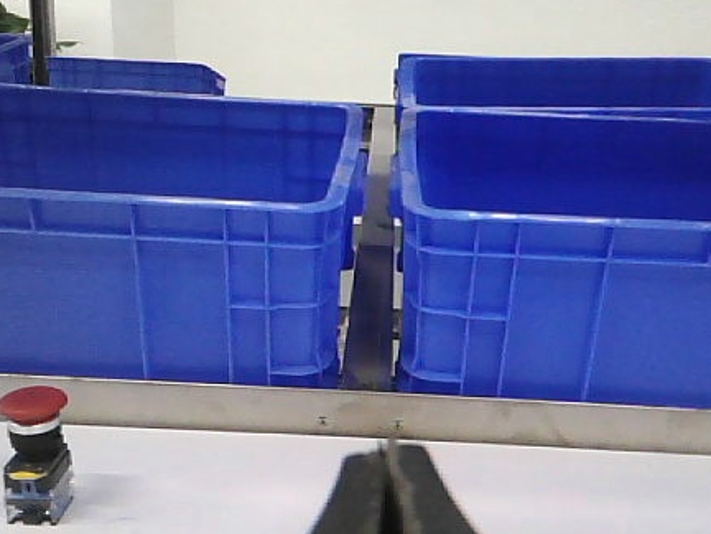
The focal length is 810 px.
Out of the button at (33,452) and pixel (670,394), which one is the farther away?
pixel (670,394)

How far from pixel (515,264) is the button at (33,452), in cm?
~32.7 cm

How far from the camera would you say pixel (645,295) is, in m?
~0.563 m

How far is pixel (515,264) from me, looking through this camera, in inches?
~21.9 in

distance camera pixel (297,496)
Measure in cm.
~52.3 cm

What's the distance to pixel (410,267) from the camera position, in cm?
~58.6 cm

